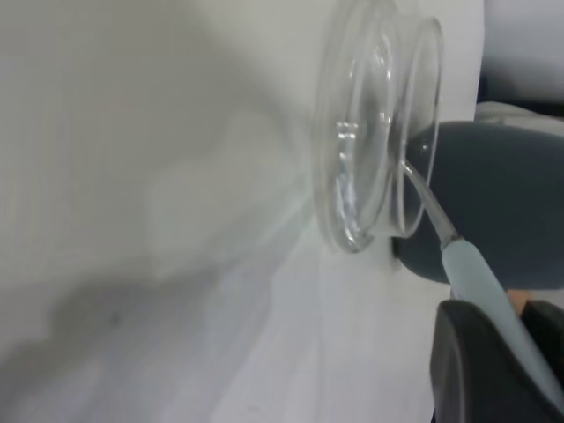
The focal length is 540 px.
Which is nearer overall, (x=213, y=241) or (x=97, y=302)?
(x=97, y=302)

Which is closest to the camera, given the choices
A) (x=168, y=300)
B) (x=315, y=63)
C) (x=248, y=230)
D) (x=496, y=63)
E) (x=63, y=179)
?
(x=63, y=179)

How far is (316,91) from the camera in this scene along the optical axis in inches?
6.80

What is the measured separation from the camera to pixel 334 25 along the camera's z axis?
179mm

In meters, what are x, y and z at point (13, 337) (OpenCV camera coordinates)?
(-0.039, 0.017, 0.078)

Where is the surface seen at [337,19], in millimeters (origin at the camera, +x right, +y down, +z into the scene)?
(16, -66, 180)

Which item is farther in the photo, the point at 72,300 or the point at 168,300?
the point at 168,300

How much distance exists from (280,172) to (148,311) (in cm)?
6.4

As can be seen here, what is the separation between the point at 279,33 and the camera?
141mm

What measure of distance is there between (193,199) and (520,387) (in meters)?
0.07

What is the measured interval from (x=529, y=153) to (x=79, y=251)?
0.793ft

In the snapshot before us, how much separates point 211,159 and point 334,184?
88 millimetres

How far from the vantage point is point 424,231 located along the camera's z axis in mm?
284

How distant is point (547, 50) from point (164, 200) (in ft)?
3.38

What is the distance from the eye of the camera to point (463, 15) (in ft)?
1.79

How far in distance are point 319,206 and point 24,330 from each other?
0.12 metres

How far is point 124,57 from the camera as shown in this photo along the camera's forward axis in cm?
8.9

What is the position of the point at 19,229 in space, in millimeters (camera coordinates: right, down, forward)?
(-37, 2, 76)

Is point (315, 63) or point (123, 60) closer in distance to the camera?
point (123, 60)

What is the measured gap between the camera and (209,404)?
0.13 metres

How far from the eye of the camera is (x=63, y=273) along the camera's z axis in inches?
3.31

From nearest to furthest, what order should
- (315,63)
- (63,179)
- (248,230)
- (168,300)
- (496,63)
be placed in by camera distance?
(63,179) < (168,300) < (248,230) < (315,63) < (496,63)

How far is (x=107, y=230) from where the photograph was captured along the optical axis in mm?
91
